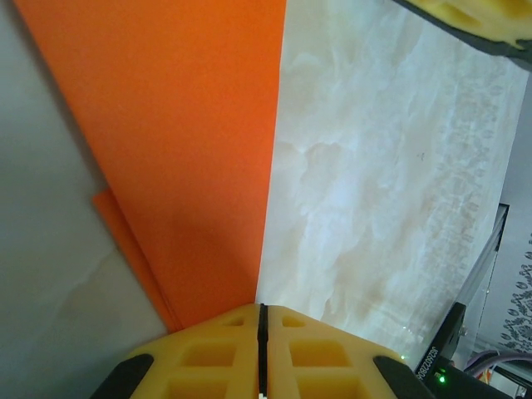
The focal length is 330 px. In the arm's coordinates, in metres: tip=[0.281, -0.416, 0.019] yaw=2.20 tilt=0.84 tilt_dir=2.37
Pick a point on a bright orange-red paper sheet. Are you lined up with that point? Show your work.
Bright orange-red paper sheet: pixel (169, 82)
Where the gripper would land if lowered straight down: (254, 316)
Gap right in the image: about -0.024 m
Gap up in the image: about 0.064 m
Image right, in the arm's axes = (cos(yaw), sin(yaw)) = (cos(2.20), sin(2.20)) = (-0.589, 0.808)
Image up, in the arm's axes = (-sin(yaw), cos(yaw)) = (-0.808, -0.589)
Move = gap right * image right + gap up * image up = -0.024 * (-0.589, 0.808) + 0.064 * (-0.808, -0.589) = (-0.038, -0.057) m
New position = tip + move = (0.281, -0.416) + (-0.038, -0.057) = (0.243, -0.473) m
Length of the move = sqrt((-0.038)^2 + (-0.057)^2) = 0.069 m
Lined up (within 0.02 m)? 0.069 >= 0.02, so no
